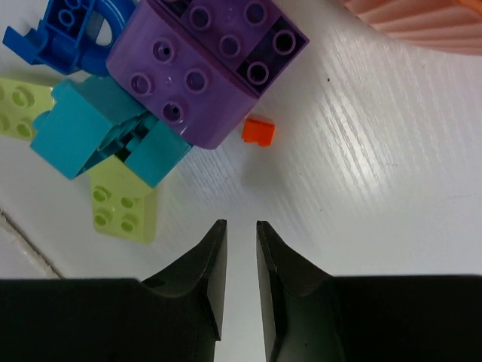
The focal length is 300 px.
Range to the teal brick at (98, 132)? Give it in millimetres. That's 102 millimetres.
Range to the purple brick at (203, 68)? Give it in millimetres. That's 112 millimetres.
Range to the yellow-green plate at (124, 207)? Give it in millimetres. That's 164 millimetres.
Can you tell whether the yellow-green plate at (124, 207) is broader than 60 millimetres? no
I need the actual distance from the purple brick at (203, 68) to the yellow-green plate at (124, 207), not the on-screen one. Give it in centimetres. Looks like 9.3 centimetres.
